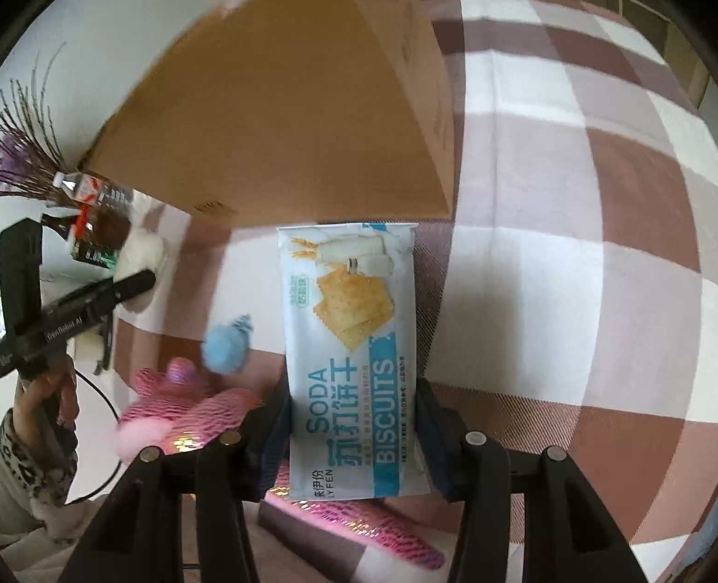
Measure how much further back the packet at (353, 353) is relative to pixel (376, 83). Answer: 2.9cm.
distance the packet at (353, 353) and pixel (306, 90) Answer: 9.9cm.
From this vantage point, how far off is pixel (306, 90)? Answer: 8.1cm.
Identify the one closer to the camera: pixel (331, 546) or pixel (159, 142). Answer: Pixel (159, 142).
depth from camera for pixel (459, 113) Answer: 16.4cm.
